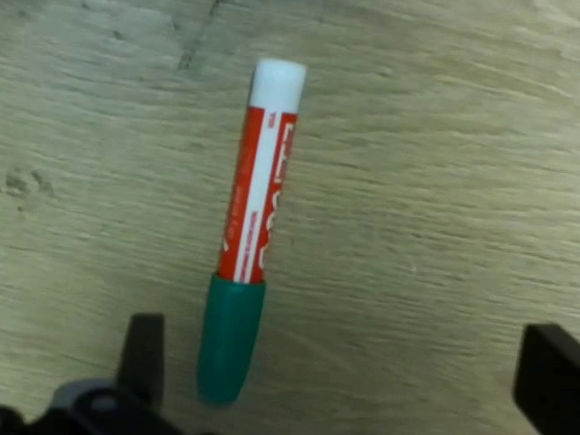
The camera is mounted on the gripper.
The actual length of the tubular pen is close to 133 mm.
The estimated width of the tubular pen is 17 mm.
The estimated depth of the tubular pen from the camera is 252 mm.
